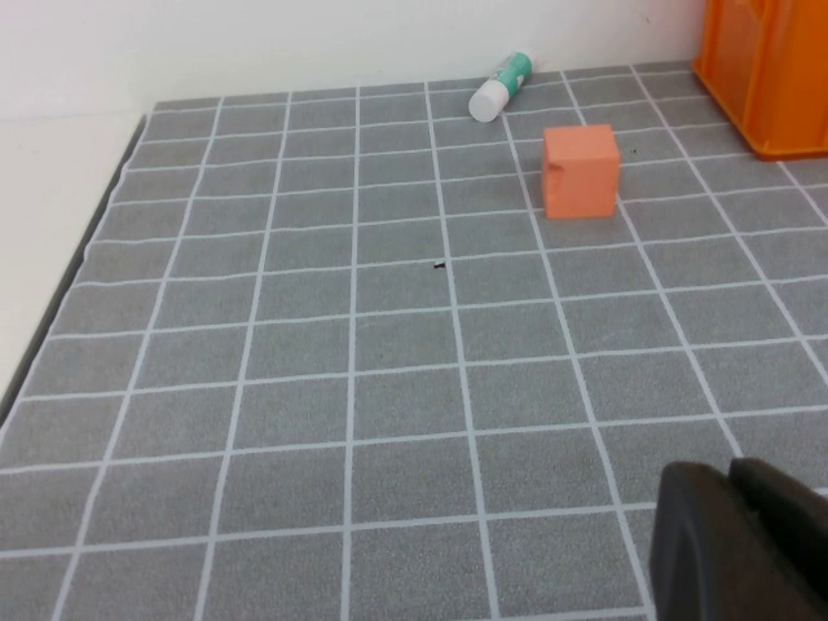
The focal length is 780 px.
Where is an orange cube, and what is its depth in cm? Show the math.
Pixel: (582, 161)
Opposite edges: (580, 126), (580, 217)
Size in the image = 217 - 126 = 91 px
Actual size ~ 5.0 cm
Distance from the camera = focal length * actual size / size in the image = 780 * 5.0 / 91 = 42.9 cm
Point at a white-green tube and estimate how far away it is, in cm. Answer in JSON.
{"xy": [498, 89], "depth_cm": 53.3}
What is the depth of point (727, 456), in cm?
30.0
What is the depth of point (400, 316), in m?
0.380
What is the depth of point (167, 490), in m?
0.307
